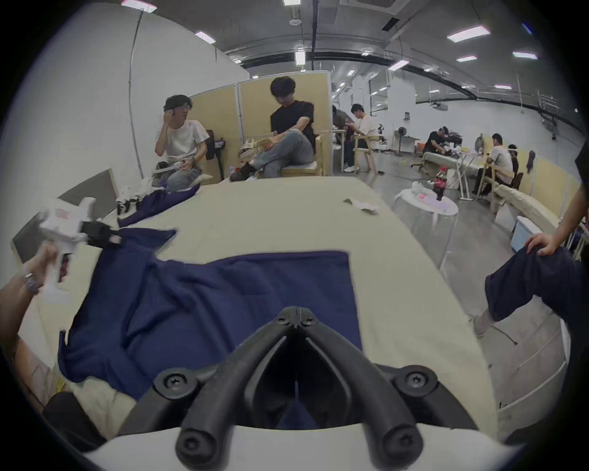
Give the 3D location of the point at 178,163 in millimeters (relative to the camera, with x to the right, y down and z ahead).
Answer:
(-949, -589, 1145)

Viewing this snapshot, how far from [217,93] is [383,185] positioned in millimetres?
2505

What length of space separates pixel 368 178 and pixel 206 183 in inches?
94.95

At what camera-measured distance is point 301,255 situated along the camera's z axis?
35.0 centimetres

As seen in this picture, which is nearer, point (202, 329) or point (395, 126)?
point (202, 329)

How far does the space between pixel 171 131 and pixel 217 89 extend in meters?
0.818

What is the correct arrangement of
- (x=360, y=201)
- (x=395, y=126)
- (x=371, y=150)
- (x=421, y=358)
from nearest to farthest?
(x=421, y=358) < (x=360, y=201) < (x=371, y=150) < (x=395, y=126)

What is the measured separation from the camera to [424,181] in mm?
2564

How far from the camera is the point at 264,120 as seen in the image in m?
1.618

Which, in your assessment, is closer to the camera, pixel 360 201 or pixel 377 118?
pixel 360 201

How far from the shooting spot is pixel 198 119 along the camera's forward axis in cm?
153.8

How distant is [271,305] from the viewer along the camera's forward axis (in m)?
0.250

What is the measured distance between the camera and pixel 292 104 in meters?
1.252

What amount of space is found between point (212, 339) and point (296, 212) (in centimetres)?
43.2

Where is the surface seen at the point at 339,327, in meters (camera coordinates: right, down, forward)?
(0.064, 0.132, 0.222)

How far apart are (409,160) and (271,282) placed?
613.0cm

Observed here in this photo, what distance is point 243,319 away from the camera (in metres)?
0.227

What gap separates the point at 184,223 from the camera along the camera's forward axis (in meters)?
0.557

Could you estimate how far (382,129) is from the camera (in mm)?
5632

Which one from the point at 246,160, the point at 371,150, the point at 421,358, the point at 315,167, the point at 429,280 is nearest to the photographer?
the point at 421,358

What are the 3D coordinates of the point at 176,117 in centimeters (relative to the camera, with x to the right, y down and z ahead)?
(-100.7, -101.1, 104.1)

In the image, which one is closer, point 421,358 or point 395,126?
point 421,358

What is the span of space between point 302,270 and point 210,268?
180 mm
